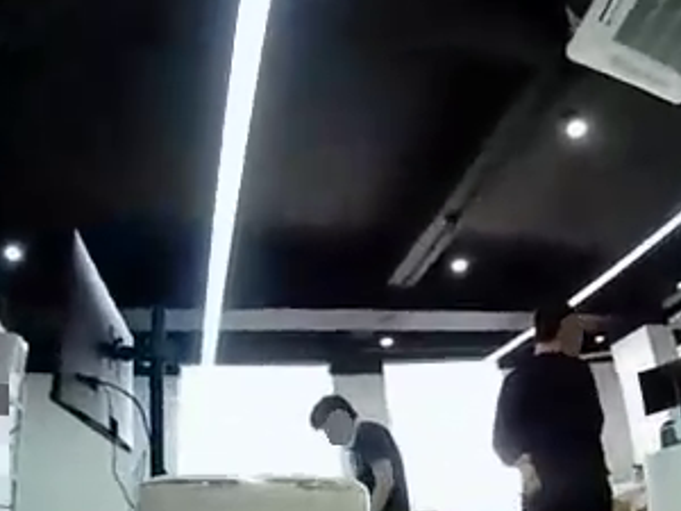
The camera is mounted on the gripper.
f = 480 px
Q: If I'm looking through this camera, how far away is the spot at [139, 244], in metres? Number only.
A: 3.203
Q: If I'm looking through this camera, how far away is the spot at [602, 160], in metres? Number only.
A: 2.963
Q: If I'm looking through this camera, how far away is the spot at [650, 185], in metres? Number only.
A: 3.181
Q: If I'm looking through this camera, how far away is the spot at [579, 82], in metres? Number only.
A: 2.427
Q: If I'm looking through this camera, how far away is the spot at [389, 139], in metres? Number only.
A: 2.764
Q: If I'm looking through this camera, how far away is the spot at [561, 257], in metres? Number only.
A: 3.990
